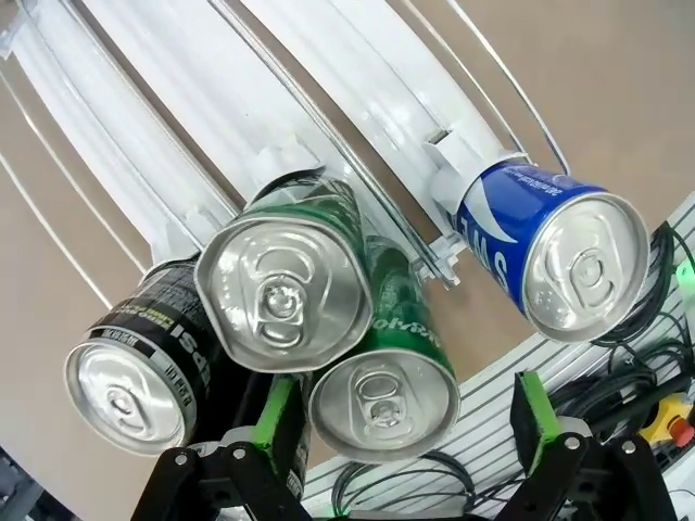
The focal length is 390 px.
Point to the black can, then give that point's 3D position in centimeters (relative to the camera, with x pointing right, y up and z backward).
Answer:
[131, 380], at (-7.3, -4.0, -11.7)

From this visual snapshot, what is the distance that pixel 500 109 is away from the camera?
0.22m

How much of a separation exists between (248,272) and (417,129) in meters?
0.16

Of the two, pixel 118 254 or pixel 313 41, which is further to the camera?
pixel 118 254

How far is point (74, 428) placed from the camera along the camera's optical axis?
0.33 metres

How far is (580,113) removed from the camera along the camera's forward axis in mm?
218

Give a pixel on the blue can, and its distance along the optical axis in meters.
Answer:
(554, 262), 0.106 meters

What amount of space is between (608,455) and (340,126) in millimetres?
208

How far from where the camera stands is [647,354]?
0.44 m

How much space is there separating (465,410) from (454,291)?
290 mm

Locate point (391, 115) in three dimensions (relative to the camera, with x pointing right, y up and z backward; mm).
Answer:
(26, 87, -219)

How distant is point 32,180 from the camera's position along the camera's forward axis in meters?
0.24

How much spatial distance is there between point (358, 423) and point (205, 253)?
0.07 metres

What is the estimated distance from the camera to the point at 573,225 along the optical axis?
0.10 m

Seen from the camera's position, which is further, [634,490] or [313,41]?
[313,41]

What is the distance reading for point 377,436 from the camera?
129 mm

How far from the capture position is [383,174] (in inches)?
9.08

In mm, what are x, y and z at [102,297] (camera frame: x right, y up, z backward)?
(-193, -27, -270)

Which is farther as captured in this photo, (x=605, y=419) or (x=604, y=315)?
(x=605, y=419)
